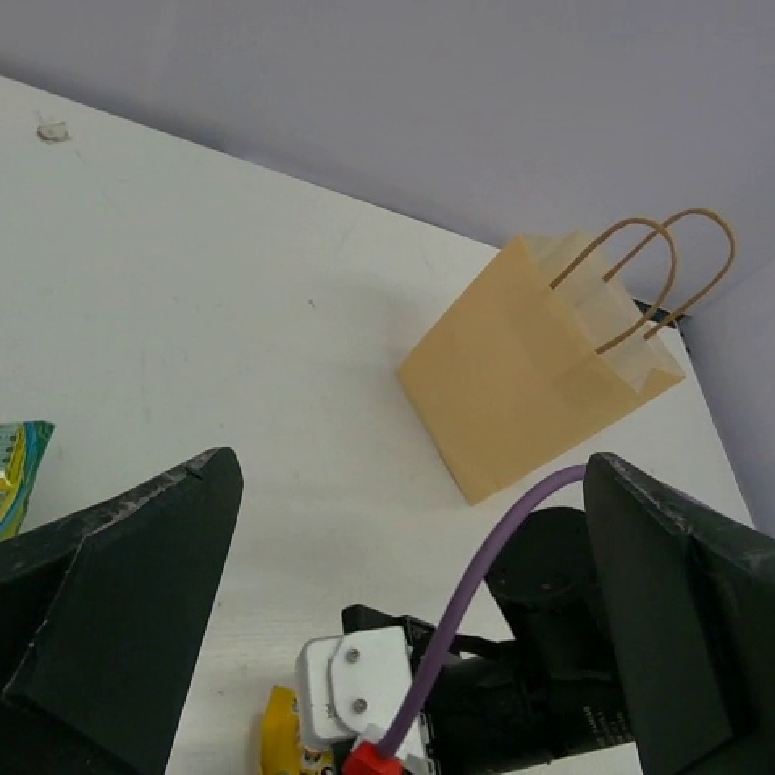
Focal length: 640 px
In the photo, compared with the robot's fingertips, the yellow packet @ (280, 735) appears lower.
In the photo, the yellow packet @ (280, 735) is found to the left of the gripper.
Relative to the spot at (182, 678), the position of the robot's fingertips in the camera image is higher.
